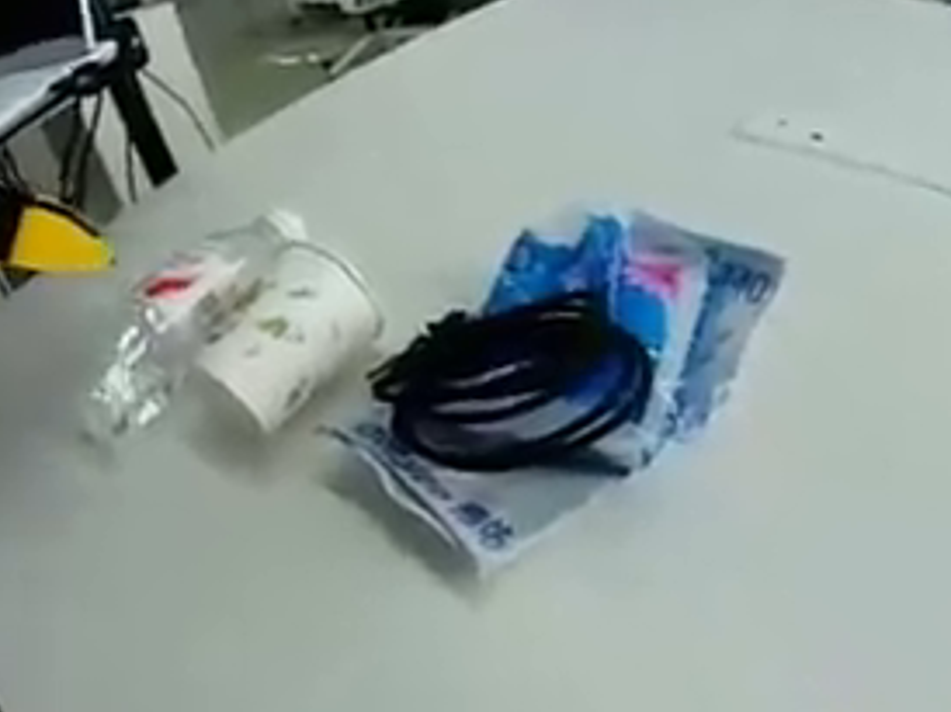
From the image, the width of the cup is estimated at 5 centimetres.
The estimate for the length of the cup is 8 centimetres.
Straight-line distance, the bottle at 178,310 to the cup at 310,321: 9 centimetres.
